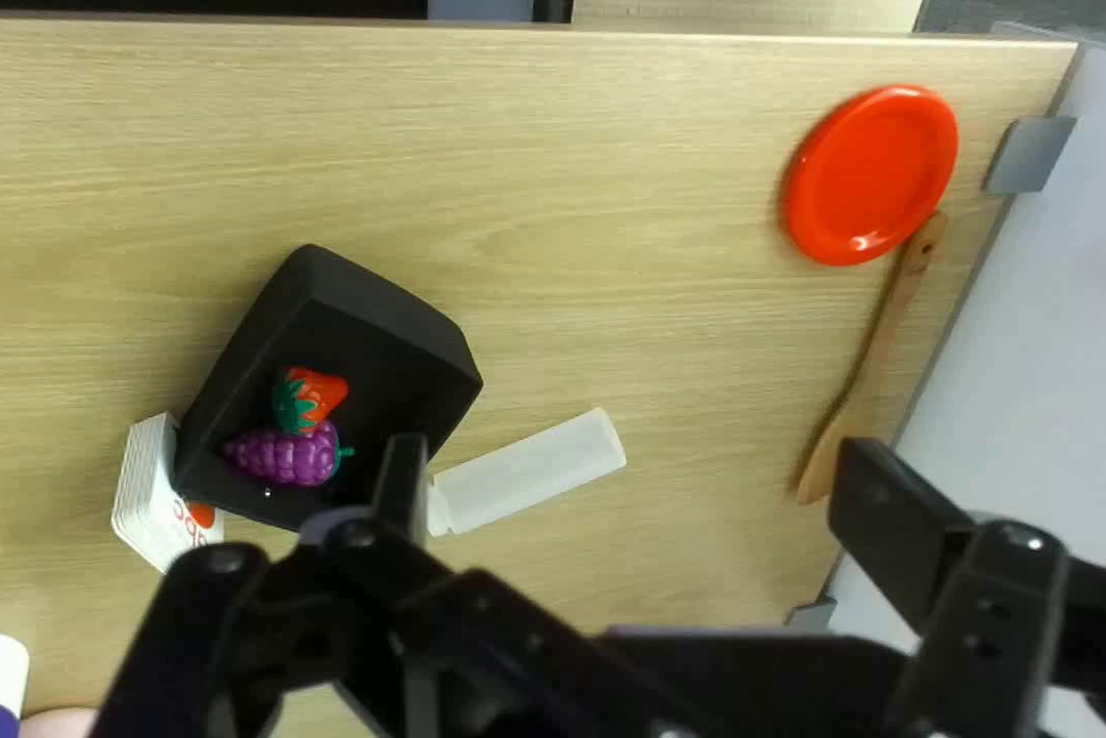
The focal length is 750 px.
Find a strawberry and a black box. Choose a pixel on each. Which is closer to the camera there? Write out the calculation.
Strawberry: at (310, 393), depth ~ 48.5 cm
Black box: at (392, 367), depth ~ 54.0 cm
Depths: 48.5 < 54.0
Answer: strawberry
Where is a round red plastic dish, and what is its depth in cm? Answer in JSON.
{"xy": [869, 170], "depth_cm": 55.5}
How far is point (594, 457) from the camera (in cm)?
57.5
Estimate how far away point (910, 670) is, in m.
0.08
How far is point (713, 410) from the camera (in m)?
0.66
